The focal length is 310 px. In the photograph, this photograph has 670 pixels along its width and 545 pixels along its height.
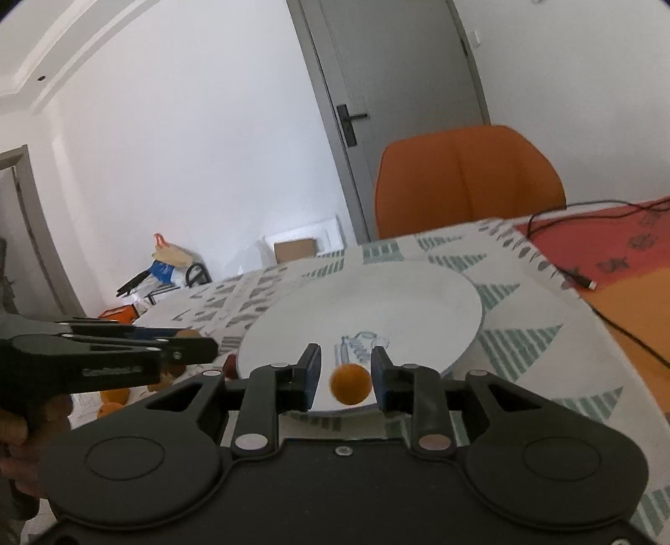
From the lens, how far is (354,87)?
1.437 metres

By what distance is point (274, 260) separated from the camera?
1.812m

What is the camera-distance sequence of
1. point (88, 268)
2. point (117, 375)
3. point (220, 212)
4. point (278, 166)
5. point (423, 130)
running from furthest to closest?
1. point (88, 268)
2. point (220, 212)
3. point (278, 166)
4. point (423, 130)
5. point (117, 375)

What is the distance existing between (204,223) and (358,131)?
1101mm

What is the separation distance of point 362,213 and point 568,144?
1140mm

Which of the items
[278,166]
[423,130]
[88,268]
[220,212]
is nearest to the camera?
[423,130]

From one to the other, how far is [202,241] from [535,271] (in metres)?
1.968

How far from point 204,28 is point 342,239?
5.311 feet

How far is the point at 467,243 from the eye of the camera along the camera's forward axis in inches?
16.24

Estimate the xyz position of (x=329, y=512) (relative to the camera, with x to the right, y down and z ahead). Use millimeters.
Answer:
(-2, 37, 39)

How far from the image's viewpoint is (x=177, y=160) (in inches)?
65.88

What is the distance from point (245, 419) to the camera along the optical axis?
6.4 cm

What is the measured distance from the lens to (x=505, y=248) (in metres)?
0.361

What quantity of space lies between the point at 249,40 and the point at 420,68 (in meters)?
0.979

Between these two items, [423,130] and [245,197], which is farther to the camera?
[245,197]

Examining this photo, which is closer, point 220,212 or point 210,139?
point 210,139

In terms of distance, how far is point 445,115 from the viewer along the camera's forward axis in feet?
4.759

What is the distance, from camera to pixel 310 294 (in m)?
0.334

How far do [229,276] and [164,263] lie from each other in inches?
18.52

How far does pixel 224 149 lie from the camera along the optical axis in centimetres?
163.6

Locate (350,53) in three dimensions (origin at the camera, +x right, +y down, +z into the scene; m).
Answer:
(0.034, -1.191, 1.359)

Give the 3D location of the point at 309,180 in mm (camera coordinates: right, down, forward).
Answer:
(-195, -538, 1676)
